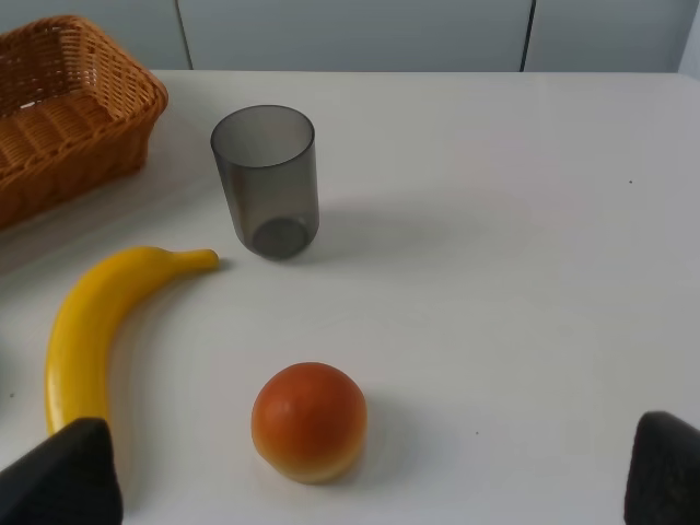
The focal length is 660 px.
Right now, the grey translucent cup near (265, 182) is 33 centimetres from the gripper tips.
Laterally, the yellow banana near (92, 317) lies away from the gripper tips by 16 centimetres to the left.
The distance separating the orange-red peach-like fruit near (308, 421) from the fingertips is 23 centimetres.
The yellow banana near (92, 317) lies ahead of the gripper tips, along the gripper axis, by 27 centimetres.
